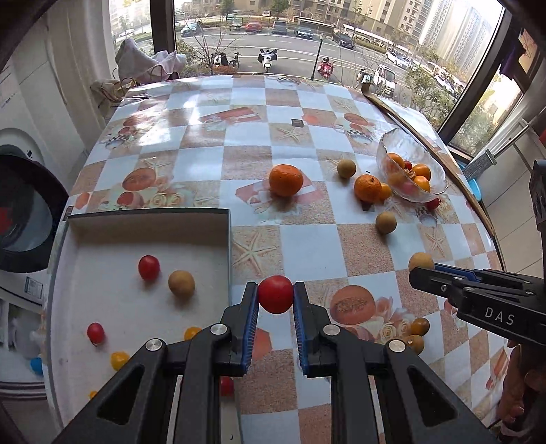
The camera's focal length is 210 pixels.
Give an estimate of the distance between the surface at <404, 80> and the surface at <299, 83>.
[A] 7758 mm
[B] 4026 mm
[B]
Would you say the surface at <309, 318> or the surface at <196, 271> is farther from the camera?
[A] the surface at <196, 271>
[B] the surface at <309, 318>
[A]
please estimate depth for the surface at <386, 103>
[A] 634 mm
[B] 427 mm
[B]
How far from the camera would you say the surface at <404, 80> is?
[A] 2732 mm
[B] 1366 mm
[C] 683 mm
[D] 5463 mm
[A]
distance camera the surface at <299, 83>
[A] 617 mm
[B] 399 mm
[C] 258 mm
[B]
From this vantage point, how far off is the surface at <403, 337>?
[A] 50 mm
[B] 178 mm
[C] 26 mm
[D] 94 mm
[B]
